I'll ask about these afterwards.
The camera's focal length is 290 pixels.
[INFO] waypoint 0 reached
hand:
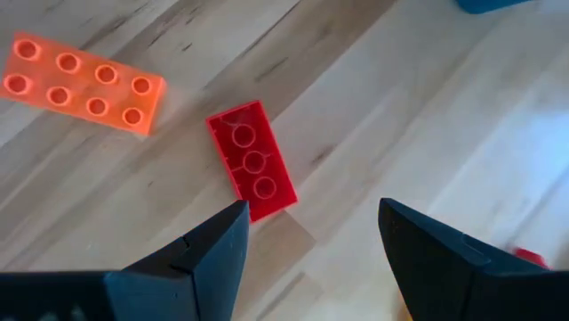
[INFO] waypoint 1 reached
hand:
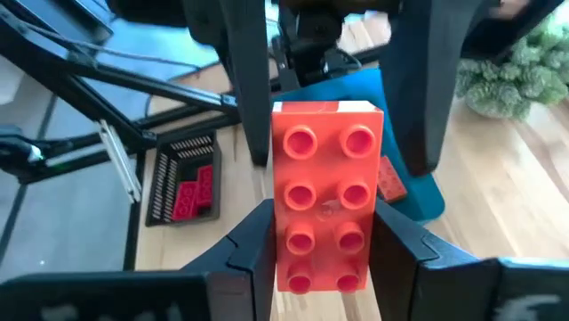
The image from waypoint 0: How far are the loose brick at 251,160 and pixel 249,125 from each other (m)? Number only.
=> 0.019
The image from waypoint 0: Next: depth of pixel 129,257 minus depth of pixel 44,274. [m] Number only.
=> 0.136
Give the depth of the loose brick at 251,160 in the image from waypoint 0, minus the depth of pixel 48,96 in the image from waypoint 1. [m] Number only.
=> -2.040
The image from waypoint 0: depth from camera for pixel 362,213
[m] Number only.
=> 0.215
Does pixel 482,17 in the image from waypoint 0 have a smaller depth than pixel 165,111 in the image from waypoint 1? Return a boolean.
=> true
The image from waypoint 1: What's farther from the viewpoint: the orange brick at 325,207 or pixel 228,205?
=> pixel 228,205
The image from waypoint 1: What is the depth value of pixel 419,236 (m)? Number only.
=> 0.073
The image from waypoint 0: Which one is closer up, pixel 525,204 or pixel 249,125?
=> pixel 249,125
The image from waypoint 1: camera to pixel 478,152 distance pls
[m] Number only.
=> 0.426
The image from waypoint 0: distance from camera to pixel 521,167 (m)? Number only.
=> 0.259
